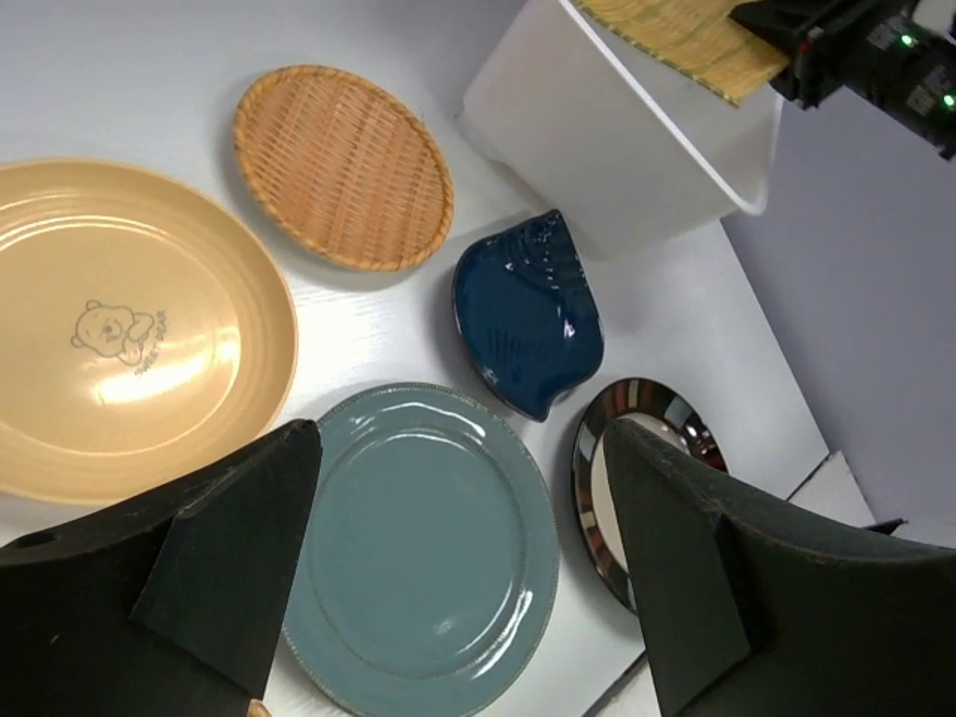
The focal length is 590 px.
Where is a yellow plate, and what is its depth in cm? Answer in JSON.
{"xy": [147, 314], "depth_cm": 34.5}
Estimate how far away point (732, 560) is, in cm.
7.3
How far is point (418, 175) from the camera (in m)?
0.489
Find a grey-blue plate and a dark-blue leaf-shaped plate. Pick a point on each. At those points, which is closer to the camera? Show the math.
Grey-blue plate: pixel (423, 596), depth ≈ 38.5 cm
Dark-blue leaf-shaped plate: pixel (526, 312), depth ≈ 51.0 cm
Depths: 38.5 < 51.0
Closer to the camera: grey-blue plate
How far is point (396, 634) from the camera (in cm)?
36.6
